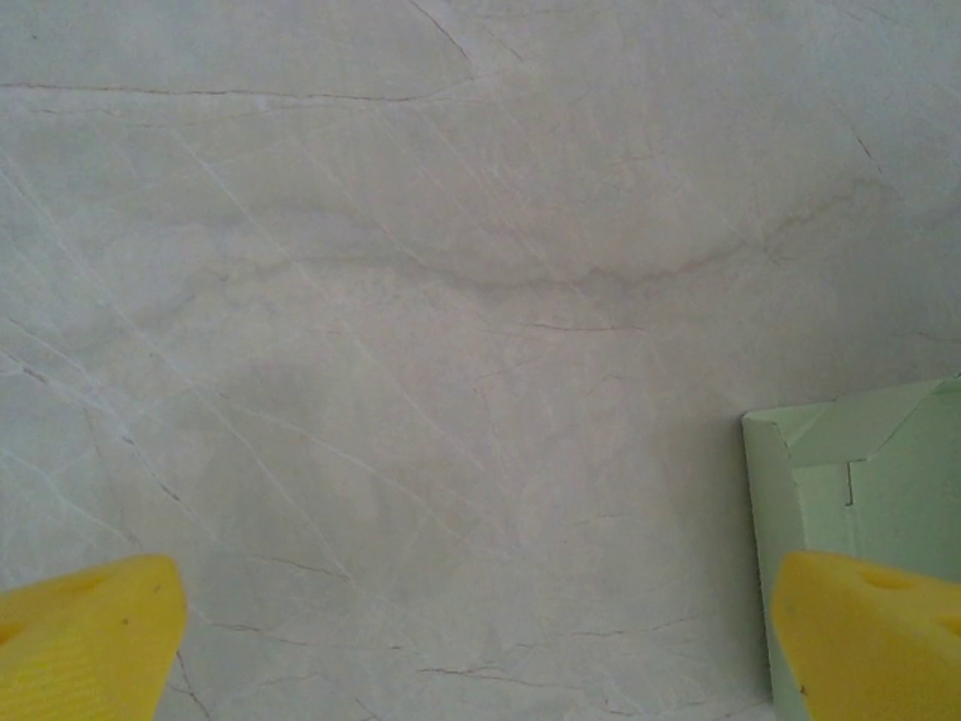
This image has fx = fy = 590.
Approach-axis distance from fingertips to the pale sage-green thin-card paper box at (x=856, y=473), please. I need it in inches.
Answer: About 4.0 inches
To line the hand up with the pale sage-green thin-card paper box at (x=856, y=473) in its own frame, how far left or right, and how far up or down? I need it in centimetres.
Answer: Right by 13.8 centimetres, down by 5.6 centimetres
